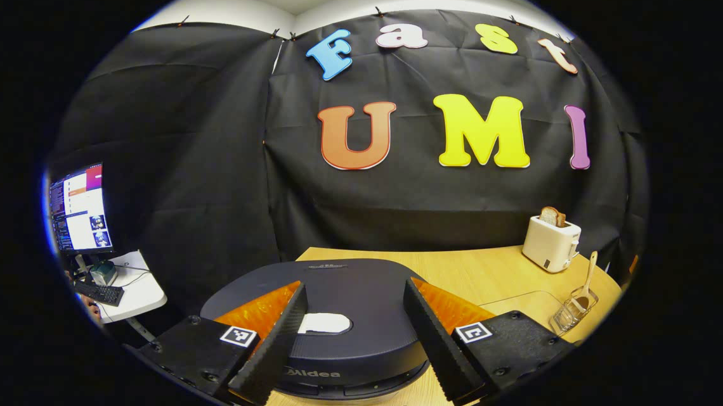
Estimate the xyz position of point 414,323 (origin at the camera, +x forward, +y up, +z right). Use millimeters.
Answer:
(108, -91, 35)

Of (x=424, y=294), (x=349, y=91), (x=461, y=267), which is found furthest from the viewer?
(x=349, y=91)

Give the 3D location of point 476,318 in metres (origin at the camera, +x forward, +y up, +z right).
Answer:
(0.076, -0.070, 0.061)

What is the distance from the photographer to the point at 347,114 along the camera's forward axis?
0.687 metres

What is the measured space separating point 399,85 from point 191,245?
107.3 cm

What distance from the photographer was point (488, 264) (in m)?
0.533

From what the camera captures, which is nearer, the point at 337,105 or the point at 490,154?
the point at 490,154

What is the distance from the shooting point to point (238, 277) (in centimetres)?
72.4

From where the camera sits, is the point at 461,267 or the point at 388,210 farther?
the point at 388,210

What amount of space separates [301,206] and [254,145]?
0.372 metres

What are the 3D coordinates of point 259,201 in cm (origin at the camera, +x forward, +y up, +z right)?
(80.0, 0.8, -44.4)

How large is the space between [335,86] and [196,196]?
0.750 meters

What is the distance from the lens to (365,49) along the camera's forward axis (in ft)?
2.024

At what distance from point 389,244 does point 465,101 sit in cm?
65.3

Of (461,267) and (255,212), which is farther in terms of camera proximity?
(255,212)

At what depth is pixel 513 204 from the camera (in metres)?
0.556

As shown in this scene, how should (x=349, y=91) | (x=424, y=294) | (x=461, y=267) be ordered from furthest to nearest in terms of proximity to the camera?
(x=349, y=91) → (x=461, y=267) → (x=424, y=294)

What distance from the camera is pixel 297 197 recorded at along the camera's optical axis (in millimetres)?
799

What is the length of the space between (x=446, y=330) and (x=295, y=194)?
79.6 centimetres

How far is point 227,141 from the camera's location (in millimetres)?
655

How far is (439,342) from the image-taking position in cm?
6.7

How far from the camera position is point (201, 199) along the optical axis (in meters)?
0.601

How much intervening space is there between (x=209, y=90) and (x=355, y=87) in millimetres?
625
